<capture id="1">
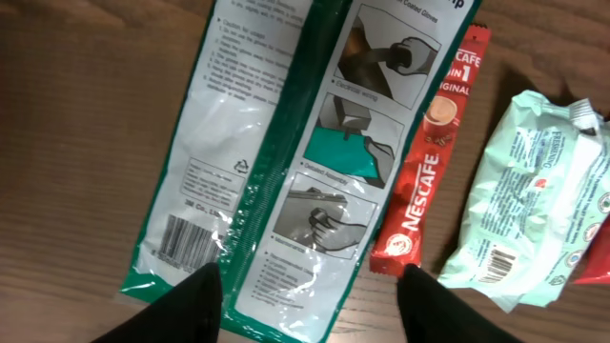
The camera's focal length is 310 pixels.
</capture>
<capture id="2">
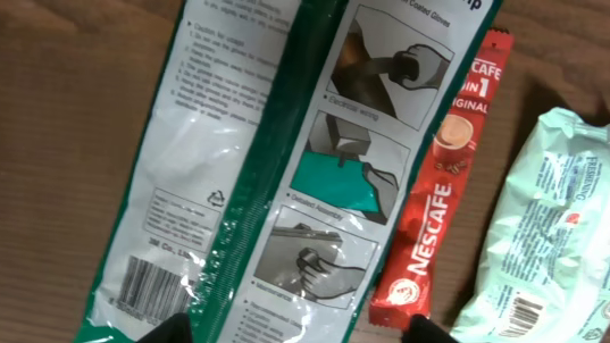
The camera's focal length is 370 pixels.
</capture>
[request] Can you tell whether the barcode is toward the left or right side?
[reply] left
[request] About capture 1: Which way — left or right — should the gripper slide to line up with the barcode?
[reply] left
